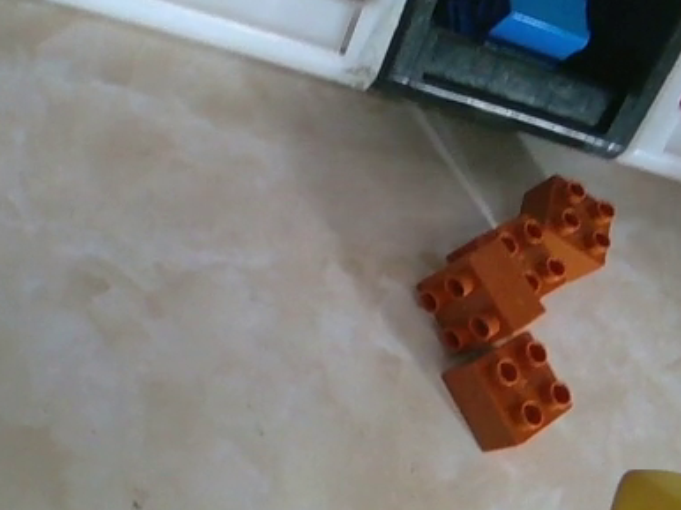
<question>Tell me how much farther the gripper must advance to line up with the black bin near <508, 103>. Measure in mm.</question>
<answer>203 mm</answer>
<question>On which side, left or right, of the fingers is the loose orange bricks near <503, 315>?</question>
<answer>right</answer>
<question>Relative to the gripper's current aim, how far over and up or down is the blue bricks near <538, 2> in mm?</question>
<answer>right 107 mm, then up 40 mm</answer>
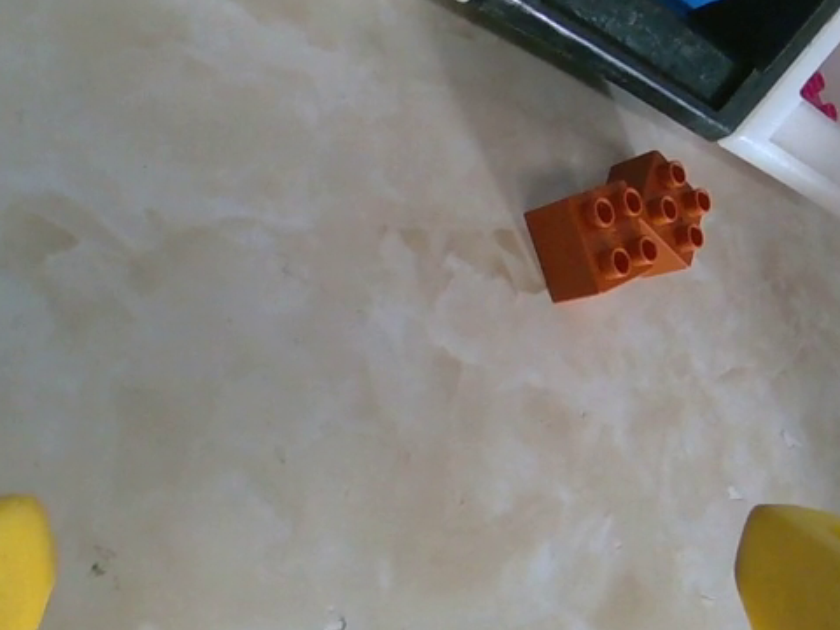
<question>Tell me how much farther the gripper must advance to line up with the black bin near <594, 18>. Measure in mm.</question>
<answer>150 mm</answer>
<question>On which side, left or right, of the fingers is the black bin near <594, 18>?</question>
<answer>right</answer>
